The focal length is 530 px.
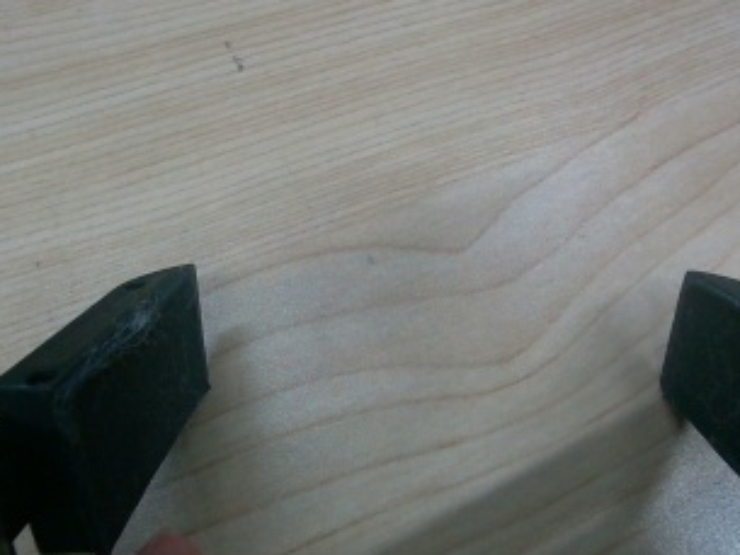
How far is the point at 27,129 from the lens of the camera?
0.13 metres

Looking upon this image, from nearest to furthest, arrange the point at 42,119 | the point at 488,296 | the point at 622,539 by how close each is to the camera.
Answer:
the point at 622,539, the point at 488,296, the point at 42,119

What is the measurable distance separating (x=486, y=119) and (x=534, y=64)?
24mm

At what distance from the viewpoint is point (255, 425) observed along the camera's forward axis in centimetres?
9.6

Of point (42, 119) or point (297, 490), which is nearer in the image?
point (297, 490)

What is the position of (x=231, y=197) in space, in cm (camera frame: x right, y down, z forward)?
(-3.1, -1.8, 11.8)

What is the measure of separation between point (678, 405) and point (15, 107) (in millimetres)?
162

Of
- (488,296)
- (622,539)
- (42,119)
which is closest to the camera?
(622,539)

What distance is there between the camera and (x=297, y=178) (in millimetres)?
120

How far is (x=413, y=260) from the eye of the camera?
0.360 feet

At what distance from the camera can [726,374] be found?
0.242ft

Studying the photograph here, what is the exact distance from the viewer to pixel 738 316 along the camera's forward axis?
0.232 ft

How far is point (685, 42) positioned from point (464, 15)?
0.06 metres

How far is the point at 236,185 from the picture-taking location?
120mm

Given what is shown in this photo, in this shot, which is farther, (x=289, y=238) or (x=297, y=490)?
(x=289, y=238)

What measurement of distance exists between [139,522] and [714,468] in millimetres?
99

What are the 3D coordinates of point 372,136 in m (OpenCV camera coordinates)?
(0.001, -0.033, 0.125)

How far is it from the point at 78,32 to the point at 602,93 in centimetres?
13.9

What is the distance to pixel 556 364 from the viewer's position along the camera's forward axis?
0.325ft

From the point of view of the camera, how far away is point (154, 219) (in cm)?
11.6

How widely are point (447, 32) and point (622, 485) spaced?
116 mm

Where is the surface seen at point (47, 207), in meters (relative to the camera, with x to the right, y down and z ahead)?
(-0.072, -0.016, 0.119)

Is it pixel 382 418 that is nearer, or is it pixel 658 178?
pixel 382 418
